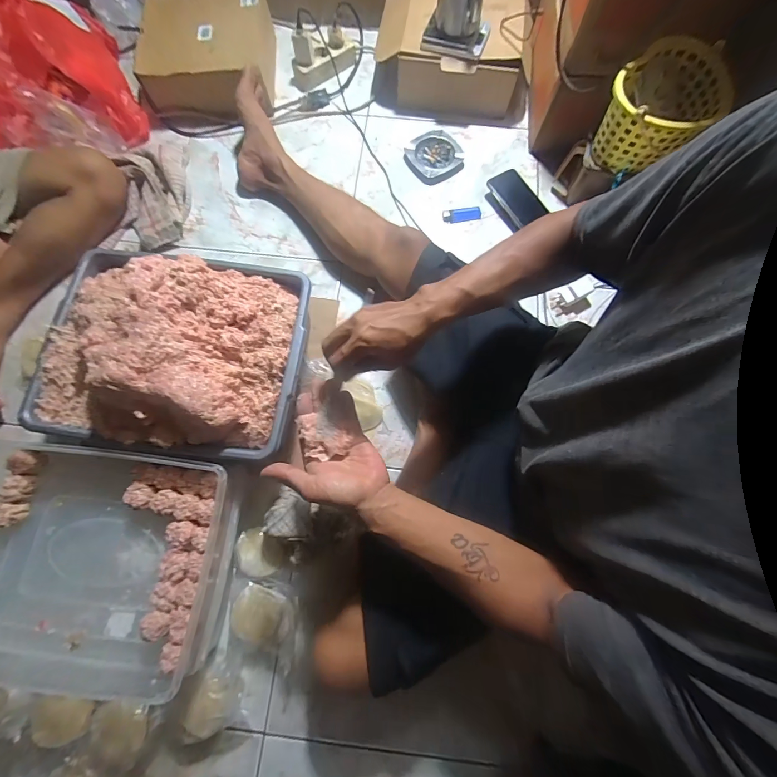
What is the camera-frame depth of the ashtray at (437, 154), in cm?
77.8
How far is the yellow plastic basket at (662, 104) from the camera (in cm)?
59.8
